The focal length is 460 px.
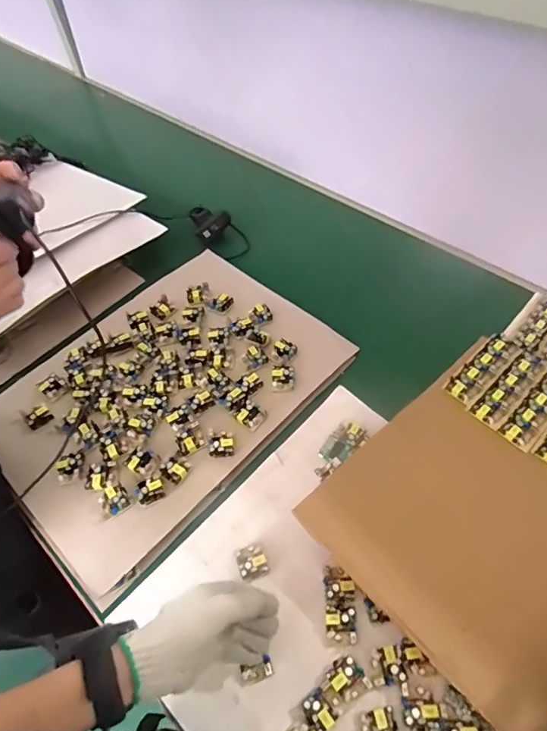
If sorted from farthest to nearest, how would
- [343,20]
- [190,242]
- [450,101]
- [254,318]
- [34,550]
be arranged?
[450,101] > [343,20] > [190,242] > [254,318] > [34,550]

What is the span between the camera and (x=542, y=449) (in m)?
0.575

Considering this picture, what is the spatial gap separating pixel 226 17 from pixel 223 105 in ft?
1.182

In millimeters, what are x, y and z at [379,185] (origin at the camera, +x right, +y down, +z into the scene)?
(462, -778, 2011)

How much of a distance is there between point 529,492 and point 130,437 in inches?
20.26

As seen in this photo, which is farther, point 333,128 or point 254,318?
point 333,128

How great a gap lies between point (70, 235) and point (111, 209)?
9.4 centimetres

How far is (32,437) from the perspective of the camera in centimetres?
64.9

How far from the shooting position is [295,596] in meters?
0.517

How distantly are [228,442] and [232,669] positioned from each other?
25.3 cm

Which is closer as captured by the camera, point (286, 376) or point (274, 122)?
point (286, 376)

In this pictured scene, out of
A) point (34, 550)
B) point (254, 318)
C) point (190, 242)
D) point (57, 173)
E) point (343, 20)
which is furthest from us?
point (343, 20)

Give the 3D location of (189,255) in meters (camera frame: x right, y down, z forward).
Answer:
(-0.159, -0.209, 0.887)

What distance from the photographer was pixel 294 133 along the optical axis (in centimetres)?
189.6

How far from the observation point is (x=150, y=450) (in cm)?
61.5

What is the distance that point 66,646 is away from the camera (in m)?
0.410

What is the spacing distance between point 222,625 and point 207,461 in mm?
232

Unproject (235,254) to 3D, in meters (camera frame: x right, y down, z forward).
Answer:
(-0.072, -0.213, 0.899)

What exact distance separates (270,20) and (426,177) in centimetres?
87.5

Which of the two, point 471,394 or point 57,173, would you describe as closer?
point 471,394

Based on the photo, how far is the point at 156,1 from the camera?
127.3 cm

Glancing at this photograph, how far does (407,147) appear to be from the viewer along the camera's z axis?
1872mm

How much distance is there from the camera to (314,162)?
200.3 cm
